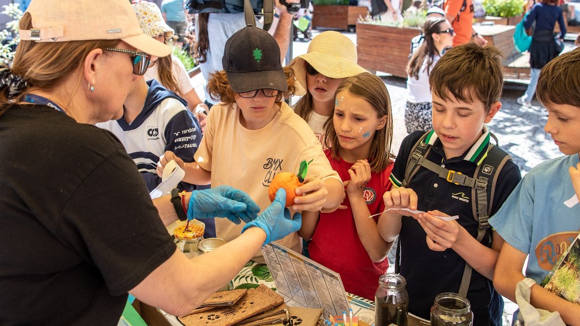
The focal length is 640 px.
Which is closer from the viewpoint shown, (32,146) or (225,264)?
(32,146)

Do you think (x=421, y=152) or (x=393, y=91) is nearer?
(x=421, y=152)

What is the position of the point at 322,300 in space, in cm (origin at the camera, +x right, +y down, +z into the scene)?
(10, 44, 205)

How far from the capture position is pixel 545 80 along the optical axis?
1.87 metres

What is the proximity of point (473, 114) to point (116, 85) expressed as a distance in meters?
1.20

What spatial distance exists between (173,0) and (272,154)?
9237 mm

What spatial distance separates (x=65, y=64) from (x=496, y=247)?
1429mm

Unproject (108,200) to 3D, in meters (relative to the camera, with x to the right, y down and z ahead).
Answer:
(-0.36, 0.07, 1.25)

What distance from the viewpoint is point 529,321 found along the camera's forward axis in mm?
1719

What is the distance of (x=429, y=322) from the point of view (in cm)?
203

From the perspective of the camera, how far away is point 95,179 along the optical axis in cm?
125

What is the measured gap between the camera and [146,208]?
50.8 inches

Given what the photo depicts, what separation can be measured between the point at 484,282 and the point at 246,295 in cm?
81

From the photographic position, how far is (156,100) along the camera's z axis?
305cm

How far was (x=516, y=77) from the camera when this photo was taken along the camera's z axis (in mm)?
11583

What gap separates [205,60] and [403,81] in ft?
23.3

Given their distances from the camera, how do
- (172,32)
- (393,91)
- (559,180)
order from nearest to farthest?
(559,180) < (172,32) < (393,91)

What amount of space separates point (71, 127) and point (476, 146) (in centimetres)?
137

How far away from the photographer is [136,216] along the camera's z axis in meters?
1.27

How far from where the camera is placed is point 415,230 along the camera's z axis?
2298 millimetres

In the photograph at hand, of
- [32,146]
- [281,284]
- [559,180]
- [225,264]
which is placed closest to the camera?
[32,146]

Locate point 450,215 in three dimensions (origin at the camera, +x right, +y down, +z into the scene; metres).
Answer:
(0.53, 0.18, 2.12)

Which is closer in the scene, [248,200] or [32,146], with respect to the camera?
[32,146]
